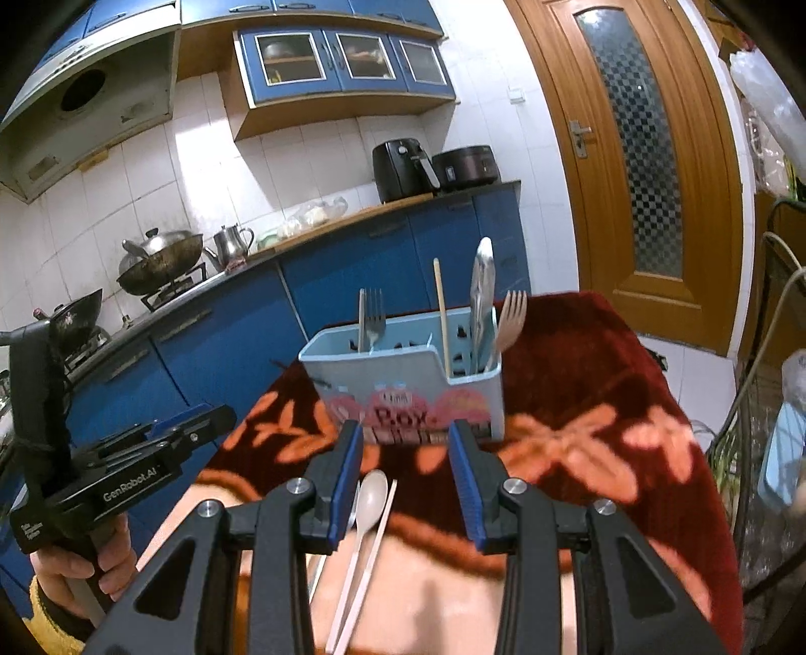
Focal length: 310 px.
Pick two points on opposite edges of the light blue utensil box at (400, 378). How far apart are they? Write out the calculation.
Actual span: about 12.9 cm
Endpoints: (397, 317), (405, 443)
Apparent span = sqrt((405 - 397)^2 + (443 - 317)^2) = 126 px
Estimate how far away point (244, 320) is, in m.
0.705
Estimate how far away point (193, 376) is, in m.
0.638
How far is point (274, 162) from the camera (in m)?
1.068
